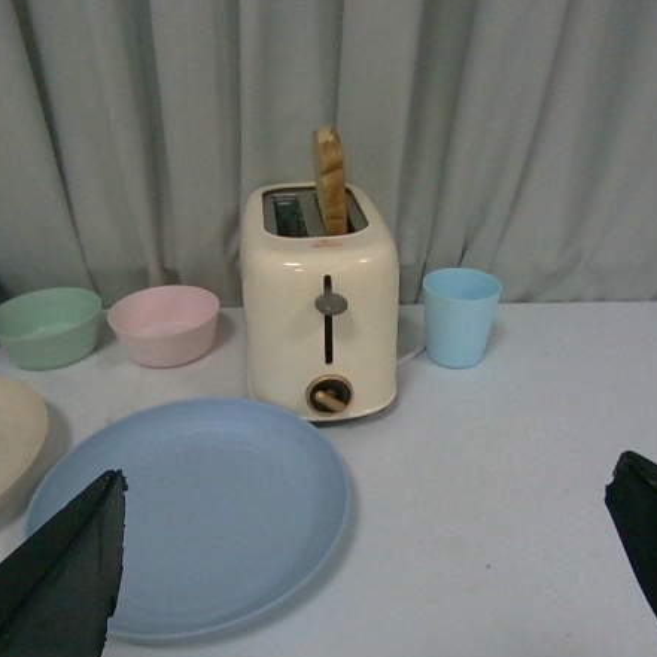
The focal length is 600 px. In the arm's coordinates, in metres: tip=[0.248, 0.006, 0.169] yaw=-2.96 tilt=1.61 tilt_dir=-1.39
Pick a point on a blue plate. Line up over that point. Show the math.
Blue plate: at (240, 490)
Where the gripper would land: below the picture
Offset right in the picture ≈ -0.058 m
Offset up in the picture ≈ 0.272 m
Picture right, in the arm's axes = (cos(yaw), sin(yaw)) = (cos(-2.96), sin(-2.96)) = (-0.984, -0.181)
Picture up, in the arm's axes = (-sin(yaw), cos(yaw)) = (0.181, -0.984)
Move = offset right × picture right + offset up × picture up = -0.058 × (-0.984, -0.181) + 0.272 × (0.181, -0.984) = (0.106, -0.257) m
Target = tip + move = (0.248, 0.006) + (0.106, -0.257) = (0.354, -0.251) m
Length of the move = √(0.106² + (-0.257)²) = 0.278 m
Already lined up (within 0.02 m)? 0.278 ≥ 0.02, so no
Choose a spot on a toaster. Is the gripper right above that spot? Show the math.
Toaster: at (319, 289)
Where the gripper would land: below the picture
Offset right in the picture ≈ 0.006 m
Offset up in the picture ≈ 0.342 m
Picture right, in the arm's axes = (cos(yaw), sin(yaw)) = (cos(-2.96), sin(-2.96)) = (-0.984, -0.181)
Picture up, in the arm's axes = (-sin(yaw), cos(yaw)) = (0.181, -0.984)
Move = offset right × picture right + offset up × picture up = 0.006 × (-0.984, -0.181) + 0.342 × (0.181, -0.984) = (0.056, -0.338) m
Target = tip + move = (0.248, 0.006) + (0.056, -0.338) = (0.304, -0.332) m
Length of the move = √(0.056² + (-0.338)²) = 0.343 m
Lined up (within 0.02 m)? 0.343 ≥ 0.02, so no
